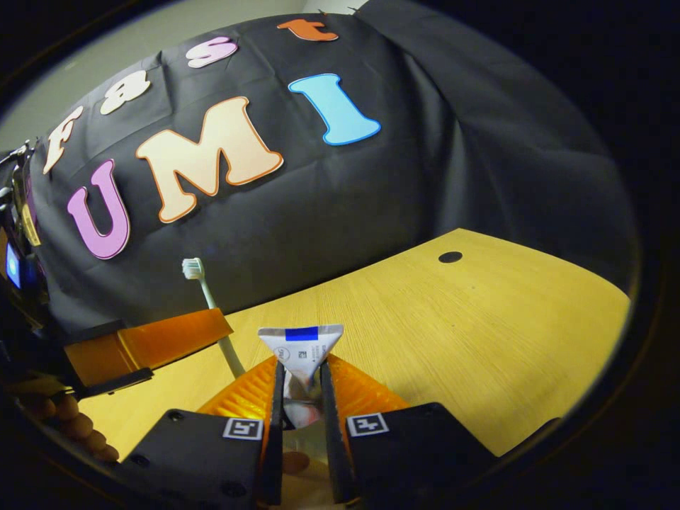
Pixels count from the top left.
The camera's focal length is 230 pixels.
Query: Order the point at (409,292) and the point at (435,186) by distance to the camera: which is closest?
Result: point at (409,292)
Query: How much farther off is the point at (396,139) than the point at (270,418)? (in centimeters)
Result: 44.3
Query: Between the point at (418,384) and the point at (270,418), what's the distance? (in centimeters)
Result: 16.4
